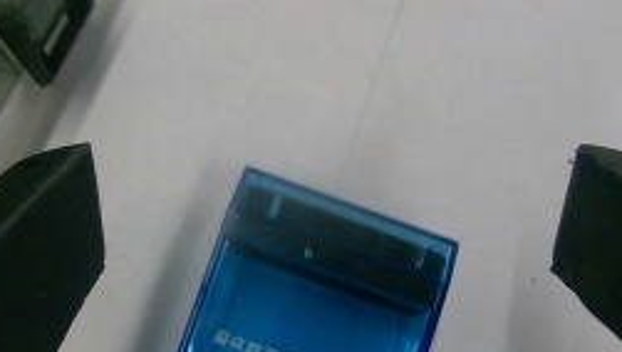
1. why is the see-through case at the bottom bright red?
it isn't red, the case is blue.
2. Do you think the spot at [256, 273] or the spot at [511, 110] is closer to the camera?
The spot at [256, 273], by the look of it.
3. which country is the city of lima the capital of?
peru
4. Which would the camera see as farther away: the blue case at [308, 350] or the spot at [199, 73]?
It's the spot at [199, 73].
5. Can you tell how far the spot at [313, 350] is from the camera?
It's 107 millimetres away.
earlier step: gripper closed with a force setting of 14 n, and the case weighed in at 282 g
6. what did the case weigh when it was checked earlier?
it weighed 282 g.
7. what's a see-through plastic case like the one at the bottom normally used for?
holding small items
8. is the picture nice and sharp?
no, it looks a bit soft and grainy.
